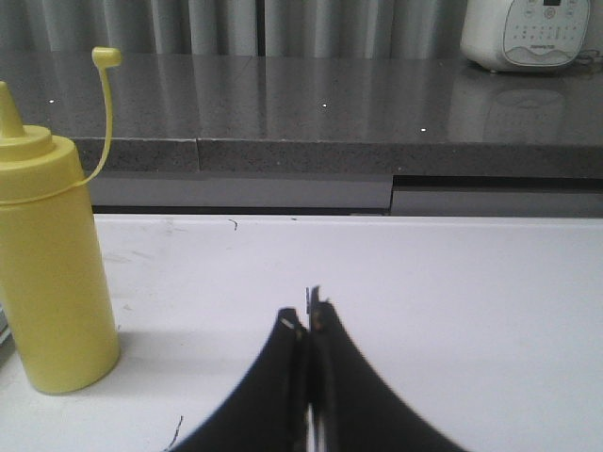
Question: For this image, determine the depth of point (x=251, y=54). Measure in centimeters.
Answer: ~108.4 cm.

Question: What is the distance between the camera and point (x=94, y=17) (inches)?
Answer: ~42.5 in.

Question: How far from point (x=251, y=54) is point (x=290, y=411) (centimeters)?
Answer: ~109.7 cm.

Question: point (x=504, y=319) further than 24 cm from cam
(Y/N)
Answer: Y.

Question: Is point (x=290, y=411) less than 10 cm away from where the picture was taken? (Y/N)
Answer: Y.

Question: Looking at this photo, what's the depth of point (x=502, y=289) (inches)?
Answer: ~17.2 in.

